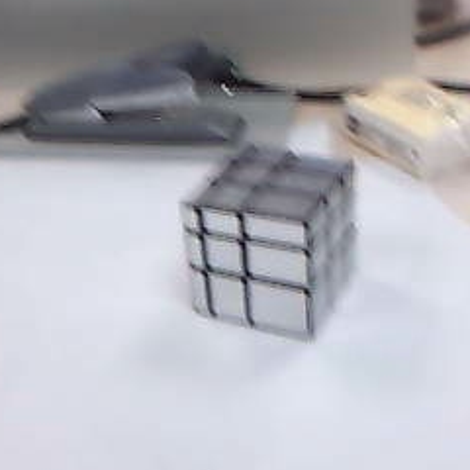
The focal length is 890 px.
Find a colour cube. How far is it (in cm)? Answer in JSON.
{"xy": [269, 224], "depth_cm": 35.6}
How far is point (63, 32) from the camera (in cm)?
61.7
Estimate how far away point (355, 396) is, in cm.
34.4
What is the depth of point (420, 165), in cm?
48.7
